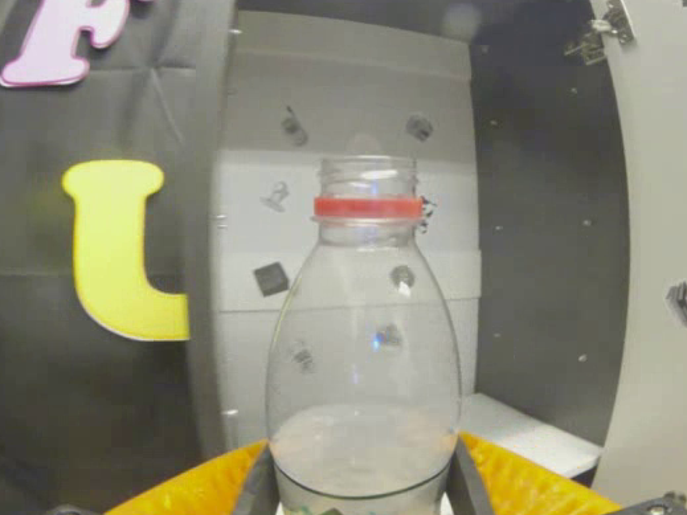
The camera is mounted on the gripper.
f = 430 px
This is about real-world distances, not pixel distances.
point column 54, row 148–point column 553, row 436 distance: 87 centimeters
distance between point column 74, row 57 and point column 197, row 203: 67 centimeters
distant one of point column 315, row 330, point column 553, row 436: point column 553, row 436
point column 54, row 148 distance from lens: 57 centimeters
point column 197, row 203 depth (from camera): 23 centimeters
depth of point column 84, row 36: 59 centimeters
